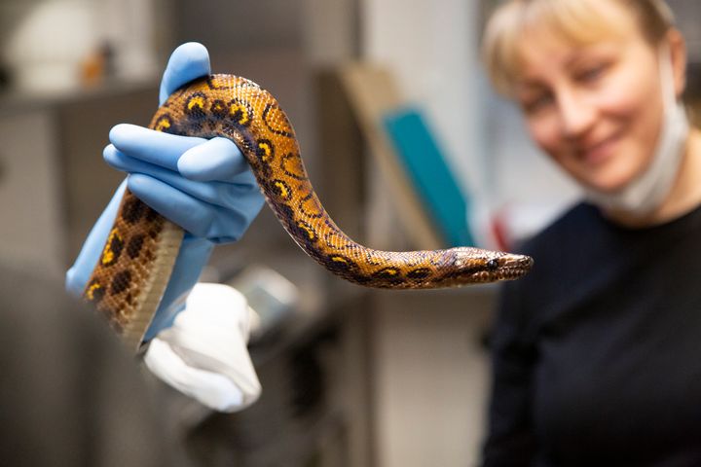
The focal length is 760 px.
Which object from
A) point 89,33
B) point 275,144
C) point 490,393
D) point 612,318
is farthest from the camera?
point 89,33

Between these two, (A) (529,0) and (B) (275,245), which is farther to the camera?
(B) (275,245)

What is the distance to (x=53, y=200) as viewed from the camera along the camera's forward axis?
1.35 meters

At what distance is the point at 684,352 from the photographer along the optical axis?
0.97m

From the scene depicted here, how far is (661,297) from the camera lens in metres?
1.02

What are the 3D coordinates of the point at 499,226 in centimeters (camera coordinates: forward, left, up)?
(223, -44, 2)

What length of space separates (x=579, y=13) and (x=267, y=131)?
67cm

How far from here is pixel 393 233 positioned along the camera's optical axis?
2383mm

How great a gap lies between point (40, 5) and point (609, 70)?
1.03 meters

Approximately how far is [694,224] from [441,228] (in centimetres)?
119

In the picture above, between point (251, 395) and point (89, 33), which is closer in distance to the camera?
point (251, 395)

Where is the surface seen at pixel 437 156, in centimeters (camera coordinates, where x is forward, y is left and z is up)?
(231, -27, 24)

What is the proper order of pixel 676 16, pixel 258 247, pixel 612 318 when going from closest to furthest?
1. pixel 612 318
2. pixel 258 247
3. pixel 676 16

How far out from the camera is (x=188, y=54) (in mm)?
523

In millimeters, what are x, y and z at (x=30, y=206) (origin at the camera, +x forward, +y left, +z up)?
(1309, 554, 46)

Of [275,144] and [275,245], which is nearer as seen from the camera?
[275,144]

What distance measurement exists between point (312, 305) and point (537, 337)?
0.95m

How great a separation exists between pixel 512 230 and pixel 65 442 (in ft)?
6.70

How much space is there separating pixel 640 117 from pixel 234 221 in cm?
63

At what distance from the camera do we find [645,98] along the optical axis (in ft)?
3.34

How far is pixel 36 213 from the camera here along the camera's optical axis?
4.33 ft

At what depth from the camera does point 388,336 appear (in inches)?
103

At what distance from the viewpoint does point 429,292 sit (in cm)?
242
